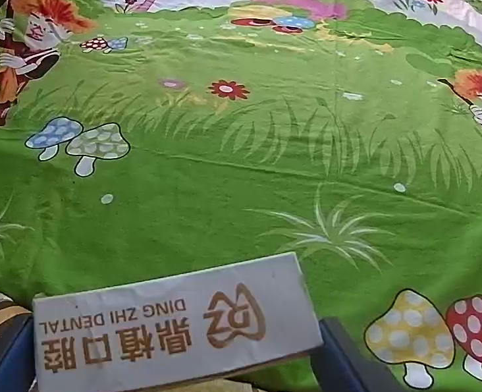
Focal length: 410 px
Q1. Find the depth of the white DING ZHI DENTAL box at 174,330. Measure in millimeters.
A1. Close to 102 mm.

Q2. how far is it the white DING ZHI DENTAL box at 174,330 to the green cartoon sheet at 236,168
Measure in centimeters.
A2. Roughly 22.7 cm.

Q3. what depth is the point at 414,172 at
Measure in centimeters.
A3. The point at 414,172 sits about 33.0 cm away.

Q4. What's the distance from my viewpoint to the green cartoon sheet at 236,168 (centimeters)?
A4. 32.1 cm, roughly.

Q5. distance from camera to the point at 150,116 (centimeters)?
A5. Approximately 36.2 cm.

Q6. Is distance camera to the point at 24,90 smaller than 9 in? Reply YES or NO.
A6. NO

